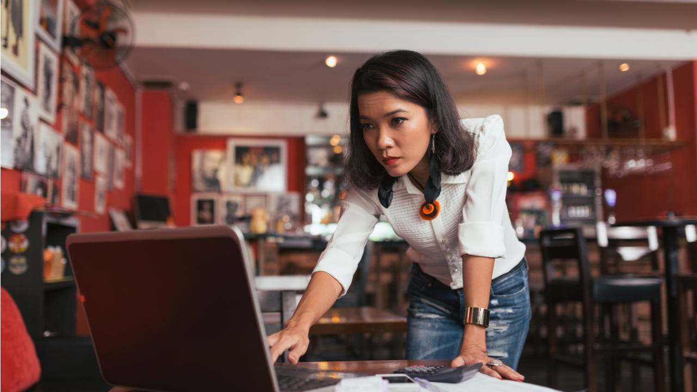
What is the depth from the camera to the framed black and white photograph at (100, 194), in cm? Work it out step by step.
Opposite edges: (101, 175), (100, 214)
Real span across the line of sight ~ 33.1 cm
Span in the image = sqrt((101 - 100)**2 + (214 - 175)**2) = 39 px
Focal length ~ 600 px
Distance from the camera = focal length * real span / span in the image = 600 * 33.1 / 39 = 509.2 cm
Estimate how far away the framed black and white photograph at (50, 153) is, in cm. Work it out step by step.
Opposite edges: (50, 126), (46, 176)
Real span across the line of sight ~ 30.1 cm
Span in the image = sqrt((50 - 46)**2 + (176 - 126)**2) = 50 px
Distance from the camera = focal length * real span / span in the image = 600 * 30.1 / 50 = 361.2 cm
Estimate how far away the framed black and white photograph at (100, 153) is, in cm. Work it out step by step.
Opposite edges: (101, 134), (101, 173)
Real span across the line of sight ~ 32.8 cm
Span in the image = 173 - 134 = 39 px
Distance from the camera = focal length * real span / span in the image = 600 * 32.8 / 39 = 504.6 cm
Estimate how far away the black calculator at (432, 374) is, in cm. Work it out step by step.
Opposite edges: (393, 372), (479, 368)
Real span across the line of sight ~ 12.5 cm
Span in the image = sqrt((479 - 393)**2 + (372 - 368)**2) = 86 px
Distance from the camera = focal length * real span / span in the image = 600 * 12.5 / 86 = 87.2 cm
